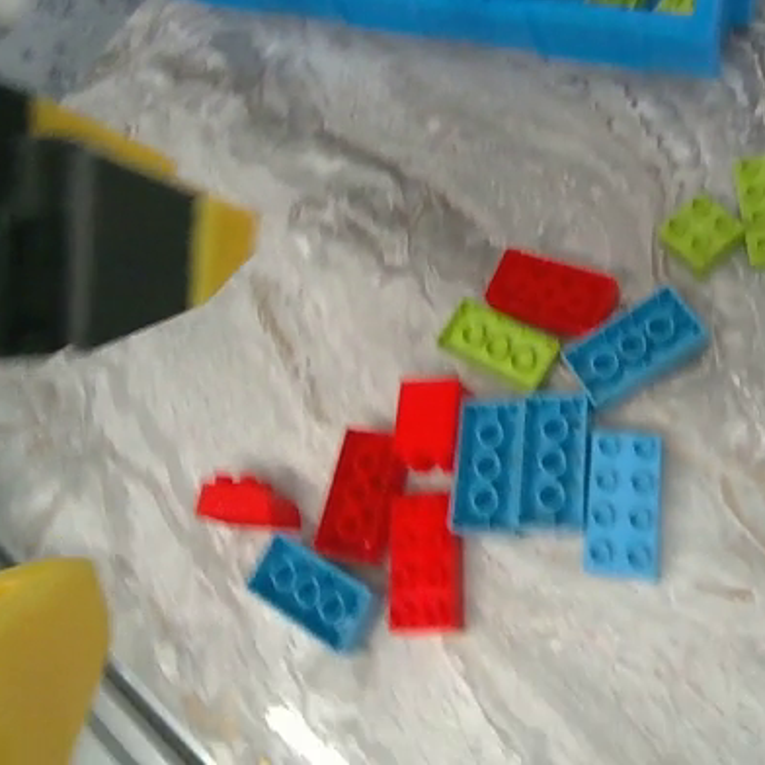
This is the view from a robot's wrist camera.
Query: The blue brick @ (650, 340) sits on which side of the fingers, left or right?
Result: right
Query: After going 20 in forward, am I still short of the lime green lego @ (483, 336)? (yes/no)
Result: no
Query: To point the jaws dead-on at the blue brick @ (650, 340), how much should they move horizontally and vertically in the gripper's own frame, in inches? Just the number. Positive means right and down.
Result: (3.6, 4.1)
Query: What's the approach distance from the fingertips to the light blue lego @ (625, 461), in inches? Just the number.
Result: 8.4
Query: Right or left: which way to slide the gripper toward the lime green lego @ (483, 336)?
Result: right
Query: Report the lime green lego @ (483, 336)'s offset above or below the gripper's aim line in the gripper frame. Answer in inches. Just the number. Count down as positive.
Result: 4.8
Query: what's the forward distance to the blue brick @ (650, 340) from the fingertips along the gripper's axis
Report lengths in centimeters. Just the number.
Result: 25.5
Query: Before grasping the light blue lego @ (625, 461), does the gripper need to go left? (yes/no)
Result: no
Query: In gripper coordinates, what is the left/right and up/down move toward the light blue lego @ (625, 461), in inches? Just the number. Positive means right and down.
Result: (2.9, 5.7)
